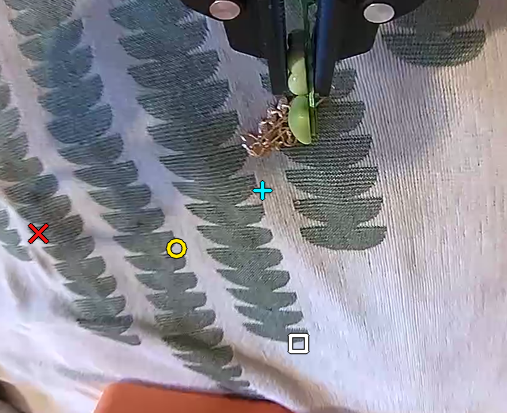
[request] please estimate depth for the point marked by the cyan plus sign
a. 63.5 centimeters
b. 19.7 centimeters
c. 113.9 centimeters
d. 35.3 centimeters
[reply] b
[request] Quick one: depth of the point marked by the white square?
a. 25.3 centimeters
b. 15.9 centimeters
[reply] a
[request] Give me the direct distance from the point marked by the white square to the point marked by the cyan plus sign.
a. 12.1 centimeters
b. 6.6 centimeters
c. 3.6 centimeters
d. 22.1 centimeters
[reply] a
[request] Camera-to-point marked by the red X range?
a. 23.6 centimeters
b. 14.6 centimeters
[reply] a
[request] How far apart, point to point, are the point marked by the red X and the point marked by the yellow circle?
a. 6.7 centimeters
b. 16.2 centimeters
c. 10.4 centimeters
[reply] c
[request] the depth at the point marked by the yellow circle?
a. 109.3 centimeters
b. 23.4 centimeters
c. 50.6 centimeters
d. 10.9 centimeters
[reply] b
